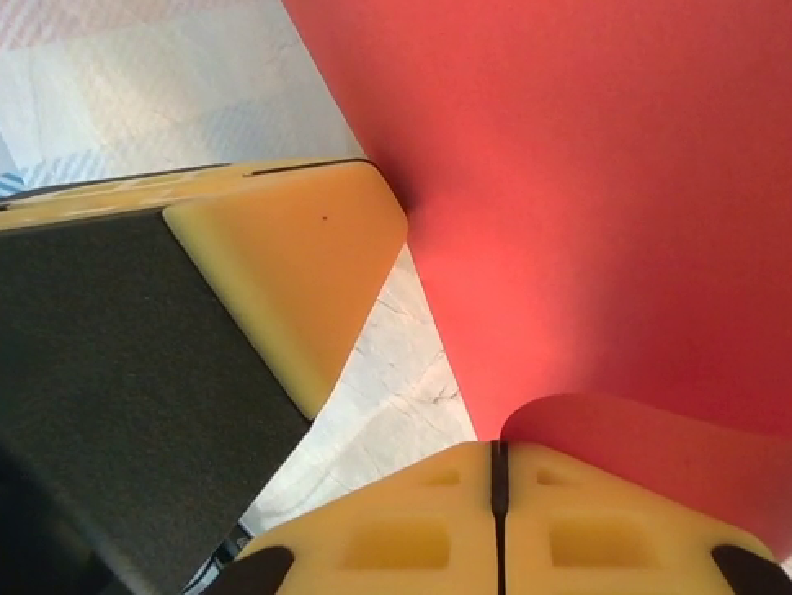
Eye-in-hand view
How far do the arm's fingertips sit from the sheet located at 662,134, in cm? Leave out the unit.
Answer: 5.3
